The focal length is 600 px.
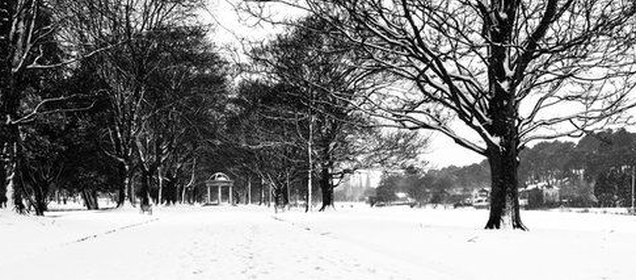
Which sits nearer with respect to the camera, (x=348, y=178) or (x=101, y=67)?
(x=101, y=67)

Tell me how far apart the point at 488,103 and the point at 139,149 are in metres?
24.5

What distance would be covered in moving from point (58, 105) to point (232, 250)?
20.3 m

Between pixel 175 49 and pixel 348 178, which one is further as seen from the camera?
pixel 348 178

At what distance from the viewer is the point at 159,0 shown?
2793 cm

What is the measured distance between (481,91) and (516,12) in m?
2.10

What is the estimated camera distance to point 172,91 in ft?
118

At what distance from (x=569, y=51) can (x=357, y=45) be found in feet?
16.1

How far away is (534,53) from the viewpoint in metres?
15.0

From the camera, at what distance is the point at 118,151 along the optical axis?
33.3 metres

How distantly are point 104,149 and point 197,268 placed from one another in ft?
106

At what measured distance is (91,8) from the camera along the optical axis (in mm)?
25084

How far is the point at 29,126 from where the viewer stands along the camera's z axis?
88.1 ft

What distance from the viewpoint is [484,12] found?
588 inches

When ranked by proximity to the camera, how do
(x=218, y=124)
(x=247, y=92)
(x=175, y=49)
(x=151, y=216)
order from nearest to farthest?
(x=151, y=216) < (x=175, y=49) < (x=247, y=92) < (x=218, y=124)

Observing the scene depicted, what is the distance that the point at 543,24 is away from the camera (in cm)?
1466

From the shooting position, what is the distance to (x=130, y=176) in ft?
117

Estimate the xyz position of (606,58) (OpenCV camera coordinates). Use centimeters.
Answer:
(675, -193, 1538)

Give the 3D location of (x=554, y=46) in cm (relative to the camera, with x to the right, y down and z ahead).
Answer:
(494, -198, 1362)

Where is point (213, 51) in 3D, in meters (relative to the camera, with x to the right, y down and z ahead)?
(-7.01, -5.86, 39.72)

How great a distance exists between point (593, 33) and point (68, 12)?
21035mm

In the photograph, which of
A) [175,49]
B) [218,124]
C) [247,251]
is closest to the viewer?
[247,251]

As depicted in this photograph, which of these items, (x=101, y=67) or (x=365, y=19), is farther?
(x=101, y=67)
